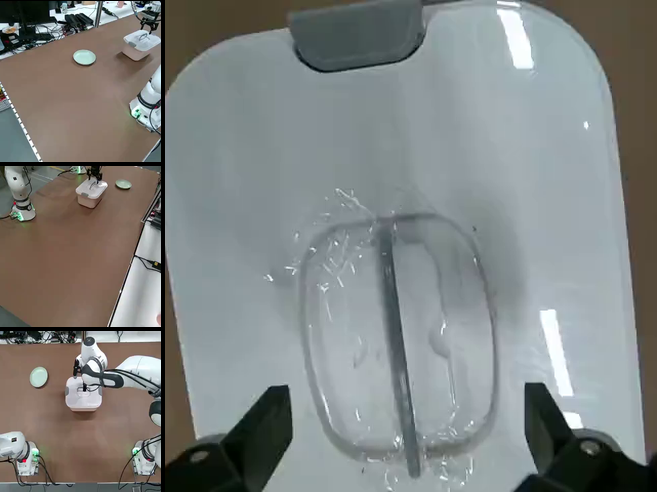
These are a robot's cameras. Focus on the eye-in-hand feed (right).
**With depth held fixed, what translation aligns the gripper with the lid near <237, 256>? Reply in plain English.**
The alignment correction needed for the lid near <237, 256> in the gripper's frame is 89 mm left and 45 mm up.

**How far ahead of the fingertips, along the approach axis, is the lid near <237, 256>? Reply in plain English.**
In the pointing direction, the distance still to close between the jaws and the lid near <237, 256> is 46 mm.

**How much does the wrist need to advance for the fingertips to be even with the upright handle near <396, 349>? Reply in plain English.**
The approach depth from the fingertips to the upright handle near <396, 349> is about 41 mm.

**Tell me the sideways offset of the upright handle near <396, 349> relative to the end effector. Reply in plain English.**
Compared with the fingertips, the upright handle near <396, 349> sits off to the side by 10 mm left.

